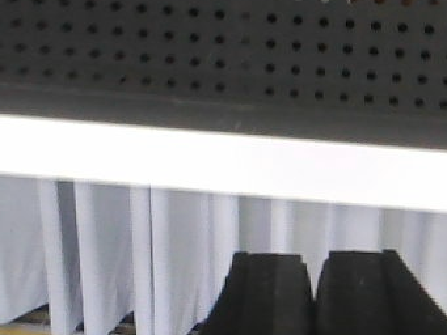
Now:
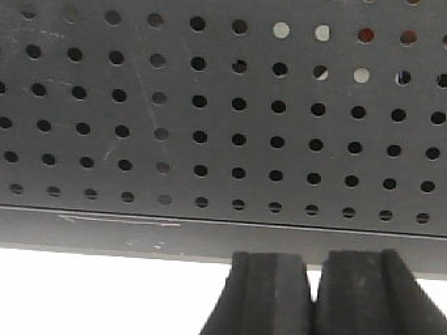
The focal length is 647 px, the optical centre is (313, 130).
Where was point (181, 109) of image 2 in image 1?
[259, 24]
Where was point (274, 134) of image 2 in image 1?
[320, 41]
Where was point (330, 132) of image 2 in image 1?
[358, 39]
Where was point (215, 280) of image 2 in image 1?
[278, 145]
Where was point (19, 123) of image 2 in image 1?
[152, 34]
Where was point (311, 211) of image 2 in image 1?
[343, 99]
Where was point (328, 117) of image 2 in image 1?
[357, 28]
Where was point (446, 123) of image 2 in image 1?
[434, 33]
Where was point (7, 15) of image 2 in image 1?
out of view
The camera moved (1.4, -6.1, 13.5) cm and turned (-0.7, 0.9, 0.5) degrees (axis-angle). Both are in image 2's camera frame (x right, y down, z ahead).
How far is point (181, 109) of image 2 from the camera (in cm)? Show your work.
Same point in image 1: (259, 24)
Lens distortion: small
Corrected for the turn = (259, 24) rotated by (0.7, -0.9, -0.5) degrees = (248, 16)
Parallax in y = 16 - 109 = -93 px
Pixels from centre = 16 - 130 = -114 px
Depth = (focal length · move down - pixels from centre · move ahead) / parallax = (647 · (-6.1) - (-114) · 13.5) / (-93) = (-3946.7 - (-1539)) / (-93) = -2407.7 / (-93) = 25.9 cm
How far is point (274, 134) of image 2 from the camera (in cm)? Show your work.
Same point in image 1: (320, 41)
Lens distortion: small
Corrected for the turn = (320, 41) rotated by (0.7, -0.9, -0.5) degrees = (309, 33)
Parallax in y = 33 - 134 = -101 px
Pixels from centre = 33 - 130 = -97 px
Depth = (focal length · move down - pixels from centre · move ahead) / parallax = (647 · (-6.1) - (-97) · 13.5) / (-101) = (-3946.7 - (-1309.5)) / (-101) = -2637.2 / (-101) = 26.1 cm
